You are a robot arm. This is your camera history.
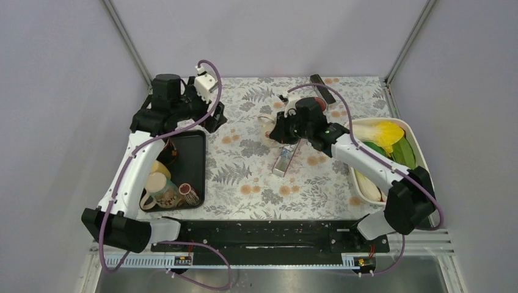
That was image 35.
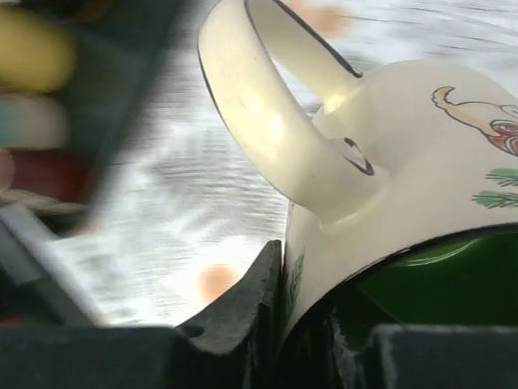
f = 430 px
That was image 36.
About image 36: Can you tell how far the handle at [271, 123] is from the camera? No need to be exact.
86 millimetres.
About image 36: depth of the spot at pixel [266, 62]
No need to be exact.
89 millimetres.
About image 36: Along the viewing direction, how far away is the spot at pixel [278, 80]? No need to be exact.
88 millimetres.
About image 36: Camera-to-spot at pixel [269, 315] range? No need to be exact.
94 millimetres.
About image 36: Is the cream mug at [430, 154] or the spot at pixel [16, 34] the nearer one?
The cream mug at [430, 154].
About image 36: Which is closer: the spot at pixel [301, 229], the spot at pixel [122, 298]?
The spot at pixel [301, 229].
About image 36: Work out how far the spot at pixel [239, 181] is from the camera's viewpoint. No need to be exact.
374 millimetres.
